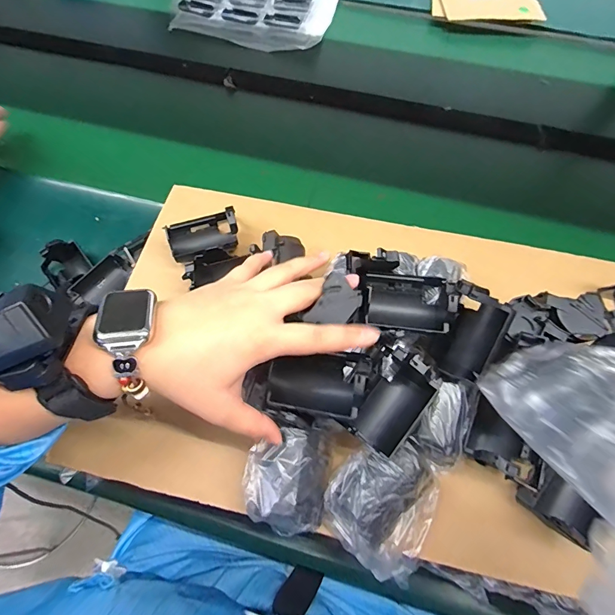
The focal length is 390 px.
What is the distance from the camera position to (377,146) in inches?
28.70

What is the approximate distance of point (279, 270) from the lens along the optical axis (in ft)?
0.946

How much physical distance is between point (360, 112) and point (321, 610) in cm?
73.5

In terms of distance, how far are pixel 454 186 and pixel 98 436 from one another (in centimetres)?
66.8

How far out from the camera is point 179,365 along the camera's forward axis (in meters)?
0.239

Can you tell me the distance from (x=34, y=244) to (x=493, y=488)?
0.573 m

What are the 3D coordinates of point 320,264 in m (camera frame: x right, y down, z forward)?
(0.010, -0.036, 0.310)

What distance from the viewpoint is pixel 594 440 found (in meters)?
0.160

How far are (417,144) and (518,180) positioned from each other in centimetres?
18.4

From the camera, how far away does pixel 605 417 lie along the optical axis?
0.162 meters

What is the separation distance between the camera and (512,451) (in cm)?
32.3

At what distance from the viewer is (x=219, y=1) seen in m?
0.795

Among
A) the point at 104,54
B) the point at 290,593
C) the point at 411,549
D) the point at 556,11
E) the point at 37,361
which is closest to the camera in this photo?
the point at 37,361

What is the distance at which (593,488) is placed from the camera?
0.489 ft

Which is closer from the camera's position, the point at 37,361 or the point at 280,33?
the point at 37,361

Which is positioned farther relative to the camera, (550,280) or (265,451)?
(550,280)

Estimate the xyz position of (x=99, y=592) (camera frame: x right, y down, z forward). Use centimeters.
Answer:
(-13.0, 17.7, 24.7)

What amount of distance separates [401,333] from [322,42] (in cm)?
72.8

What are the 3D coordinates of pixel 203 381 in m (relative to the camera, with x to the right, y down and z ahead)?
(-0.066, 0.046, 0.242)

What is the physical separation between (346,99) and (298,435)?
0.622 metres

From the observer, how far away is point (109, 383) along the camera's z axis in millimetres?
236

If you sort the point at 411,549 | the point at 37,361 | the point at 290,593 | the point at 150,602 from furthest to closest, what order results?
1. the point at 290,593
2. the point at 411,549
3. the point at 150,602
4. the point at 37,361

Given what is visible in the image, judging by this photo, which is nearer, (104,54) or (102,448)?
(102,448)
